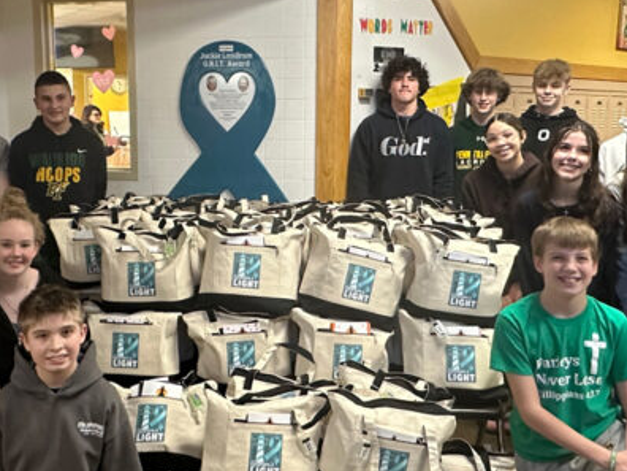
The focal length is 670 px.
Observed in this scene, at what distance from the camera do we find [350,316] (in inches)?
99.1

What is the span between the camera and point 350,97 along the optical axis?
4.15 metres

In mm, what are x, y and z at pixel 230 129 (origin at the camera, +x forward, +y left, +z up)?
(4206, 534, 676)

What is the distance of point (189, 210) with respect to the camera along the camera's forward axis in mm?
2877

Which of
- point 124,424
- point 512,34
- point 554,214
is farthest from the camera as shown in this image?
point 512,34

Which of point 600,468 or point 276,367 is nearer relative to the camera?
point 600,468

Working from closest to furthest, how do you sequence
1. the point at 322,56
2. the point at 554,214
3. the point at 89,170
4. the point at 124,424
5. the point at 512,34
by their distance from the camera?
the point at 124,424, the point at 554,214, the point at 89,170, the point at 322,56, the point at 512,34

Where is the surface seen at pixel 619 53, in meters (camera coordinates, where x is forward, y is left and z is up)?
(6.05, -2.68, 1.61)

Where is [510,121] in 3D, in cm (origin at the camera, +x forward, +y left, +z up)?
(297, -85, 50)

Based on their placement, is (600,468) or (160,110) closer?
(600,468)

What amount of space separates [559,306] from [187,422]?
1.21 metres

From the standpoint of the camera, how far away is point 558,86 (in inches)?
144

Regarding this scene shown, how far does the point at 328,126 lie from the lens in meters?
4.08

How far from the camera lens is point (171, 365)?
2395mm

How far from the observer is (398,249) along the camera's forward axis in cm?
257

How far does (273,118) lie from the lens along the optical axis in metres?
4.17

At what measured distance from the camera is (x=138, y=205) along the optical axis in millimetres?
2858

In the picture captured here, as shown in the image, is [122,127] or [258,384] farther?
[122,127]

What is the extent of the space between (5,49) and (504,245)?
11.4 feet

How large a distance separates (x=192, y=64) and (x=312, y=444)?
2.83 meters

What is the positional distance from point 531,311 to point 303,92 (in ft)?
7.89

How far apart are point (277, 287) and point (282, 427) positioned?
0.59 metres

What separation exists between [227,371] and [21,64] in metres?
3.04
